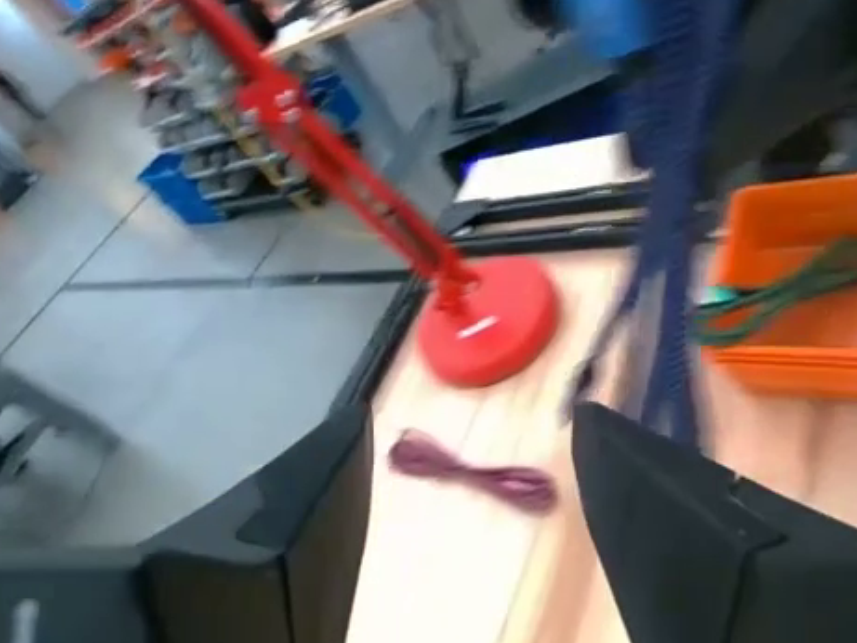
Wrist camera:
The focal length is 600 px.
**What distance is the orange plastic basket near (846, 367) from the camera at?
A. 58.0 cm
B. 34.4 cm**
B.

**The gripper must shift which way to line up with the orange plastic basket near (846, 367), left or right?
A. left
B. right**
B.

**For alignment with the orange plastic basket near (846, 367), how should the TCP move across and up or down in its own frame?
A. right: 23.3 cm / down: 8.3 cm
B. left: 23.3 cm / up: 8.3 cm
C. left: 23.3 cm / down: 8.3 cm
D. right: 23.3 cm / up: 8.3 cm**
A.

